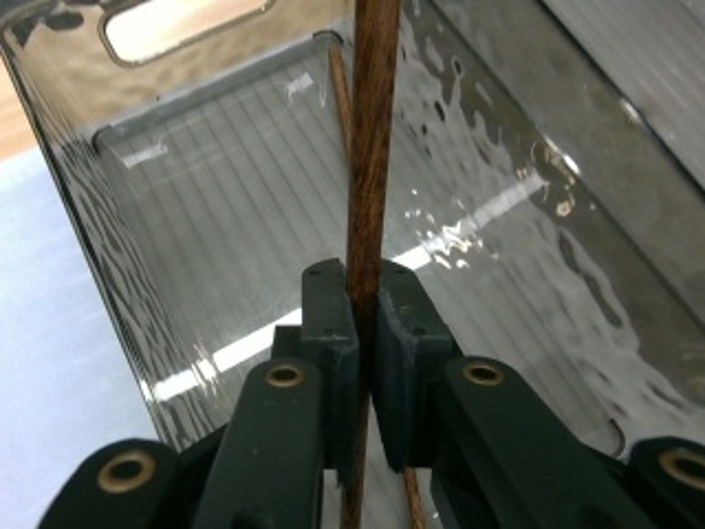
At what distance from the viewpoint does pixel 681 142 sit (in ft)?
0.853

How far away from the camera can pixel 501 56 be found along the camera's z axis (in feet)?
0.706

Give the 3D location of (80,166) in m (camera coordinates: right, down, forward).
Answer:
(-0.111, -0.040, 0.186)

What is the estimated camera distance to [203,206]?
23.1cm

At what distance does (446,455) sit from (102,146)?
23.6 cm

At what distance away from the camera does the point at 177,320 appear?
21.2cm

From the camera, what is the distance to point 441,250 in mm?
231

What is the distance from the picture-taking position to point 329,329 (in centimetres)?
8.1

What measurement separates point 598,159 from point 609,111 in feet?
0.067

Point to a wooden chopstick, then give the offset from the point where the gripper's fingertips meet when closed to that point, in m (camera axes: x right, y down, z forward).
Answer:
(371, 144), offset (0.003, -0.027, -0.035)

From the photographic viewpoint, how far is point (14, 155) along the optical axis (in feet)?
0.767

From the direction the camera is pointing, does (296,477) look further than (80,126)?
No

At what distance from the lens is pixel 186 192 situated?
0.762 feet

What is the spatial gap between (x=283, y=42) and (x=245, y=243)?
11.8 centimetres

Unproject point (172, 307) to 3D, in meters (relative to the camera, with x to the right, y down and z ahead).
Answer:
(-0.083, 0.020, 0.214)

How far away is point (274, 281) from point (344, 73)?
0.122 metres

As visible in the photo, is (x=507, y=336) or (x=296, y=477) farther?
(x=507, y=336)

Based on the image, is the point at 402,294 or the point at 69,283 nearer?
the point at 402,294
